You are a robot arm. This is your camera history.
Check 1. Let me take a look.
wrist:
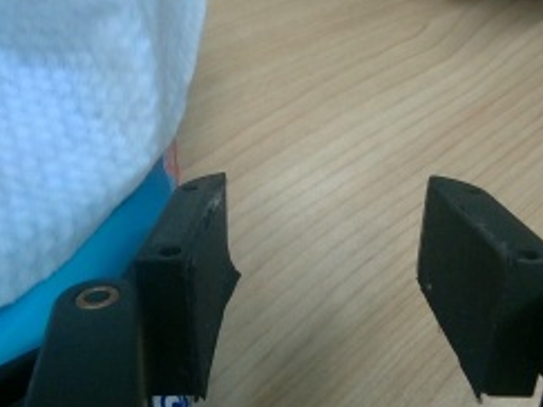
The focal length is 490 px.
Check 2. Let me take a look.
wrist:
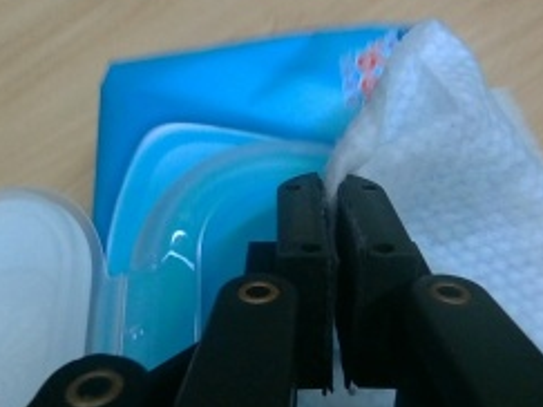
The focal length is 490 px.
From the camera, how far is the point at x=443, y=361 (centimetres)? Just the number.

6.0

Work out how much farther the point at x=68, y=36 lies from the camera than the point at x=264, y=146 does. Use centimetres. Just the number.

12.8

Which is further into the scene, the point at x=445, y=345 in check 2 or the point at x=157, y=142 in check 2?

point at x=157, y=142 in check 2

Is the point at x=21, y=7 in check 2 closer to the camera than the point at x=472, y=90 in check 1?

no

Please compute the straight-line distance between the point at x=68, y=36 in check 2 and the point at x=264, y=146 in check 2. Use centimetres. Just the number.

18.2

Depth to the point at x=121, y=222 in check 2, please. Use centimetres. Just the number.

12.6

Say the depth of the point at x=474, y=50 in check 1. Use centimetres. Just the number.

21.4

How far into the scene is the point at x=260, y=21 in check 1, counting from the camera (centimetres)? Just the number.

21.8

